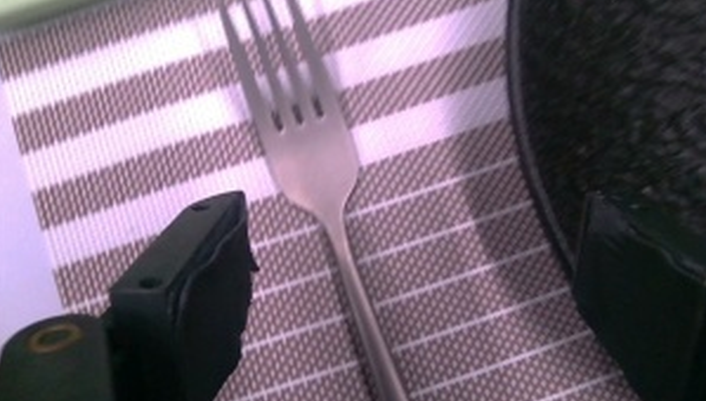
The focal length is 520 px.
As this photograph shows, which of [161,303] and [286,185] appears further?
[286,185]

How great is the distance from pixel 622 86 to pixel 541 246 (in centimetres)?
4.7

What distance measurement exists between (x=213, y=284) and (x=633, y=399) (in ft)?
0.386

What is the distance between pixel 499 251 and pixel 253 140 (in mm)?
75

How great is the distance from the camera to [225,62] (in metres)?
0.148

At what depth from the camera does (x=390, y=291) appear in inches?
5.53

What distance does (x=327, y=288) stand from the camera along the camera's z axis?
14.1 centimetres

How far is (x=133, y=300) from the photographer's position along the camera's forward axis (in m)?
0.067

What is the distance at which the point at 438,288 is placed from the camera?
14.0cm

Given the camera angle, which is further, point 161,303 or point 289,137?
point 289,137

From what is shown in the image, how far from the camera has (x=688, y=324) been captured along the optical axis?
68mm

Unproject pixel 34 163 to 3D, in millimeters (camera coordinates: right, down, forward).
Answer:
(-91, -10, 148)

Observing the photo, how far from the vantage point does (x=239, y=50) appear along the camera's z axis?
147 millimetres

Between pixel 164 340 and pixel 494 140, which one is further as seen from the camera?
pixel 494 140

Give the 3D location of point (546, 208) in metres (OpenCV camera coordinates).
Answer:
(0.045, 0.002, 0.117)

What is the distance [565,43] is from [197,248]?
10.1 cm

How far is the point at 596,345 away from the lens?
0.136 metres

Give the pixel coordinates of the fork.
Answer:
[324,163]
